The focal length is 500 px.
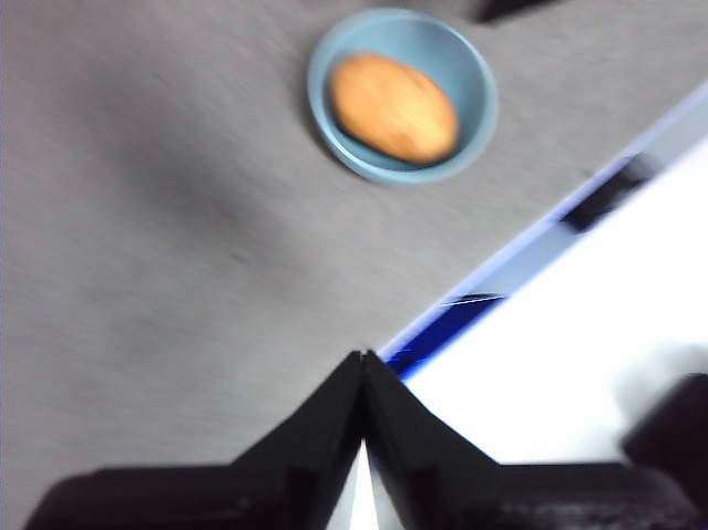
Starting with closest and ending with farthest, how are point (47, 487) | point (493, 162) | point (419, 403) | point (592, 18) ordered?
point (419, 403) < point (47, 487) < point (493, 162) < point (592, 18)

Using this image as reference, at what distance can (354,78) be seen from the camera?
335mm

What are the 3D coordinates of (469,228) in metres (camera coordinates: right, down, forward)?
(0.086, -0.027, 0.376)

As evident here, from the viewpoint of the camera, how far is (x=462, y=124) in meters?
0.36

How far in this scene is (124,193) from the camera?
35.9 centimetres

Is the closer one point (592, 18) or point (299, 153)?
point (299, 153)

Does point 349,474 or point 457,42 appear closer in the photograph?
point 349,474

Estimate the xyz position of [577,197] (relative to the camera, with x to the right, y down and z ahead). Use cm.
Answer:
(17.3, -5.2, 38.8)

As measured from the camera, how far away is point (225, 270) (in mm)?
353

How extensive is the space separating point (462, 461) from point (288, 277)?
28.6 cm

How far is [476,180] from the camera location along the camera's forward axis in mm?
385

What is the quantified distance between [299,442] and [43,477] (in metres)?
0.31

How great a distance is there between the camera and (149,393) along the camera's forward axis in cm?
33.2

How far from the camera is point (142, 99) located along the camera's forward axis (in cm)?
37.5

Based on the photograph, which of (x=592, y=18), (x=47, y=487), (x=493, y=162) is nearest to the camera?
(x=47, y=487)

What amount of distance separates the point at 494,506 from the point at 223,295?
0.32 metres

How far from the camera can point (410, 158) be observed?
13.75 inches

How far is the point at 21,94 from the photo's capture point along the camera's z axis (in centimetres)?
36.7

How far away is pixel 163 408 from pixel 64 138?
0.20 metres

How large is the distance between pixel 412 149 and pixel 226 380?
0.20 m

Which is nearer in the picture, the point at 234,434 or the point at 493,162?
the point at 234,434

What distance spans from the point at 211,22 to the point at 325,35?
0.289 feet

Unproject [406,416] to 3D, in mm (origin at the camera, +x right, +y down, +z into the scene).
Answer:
(10, 28, 94)
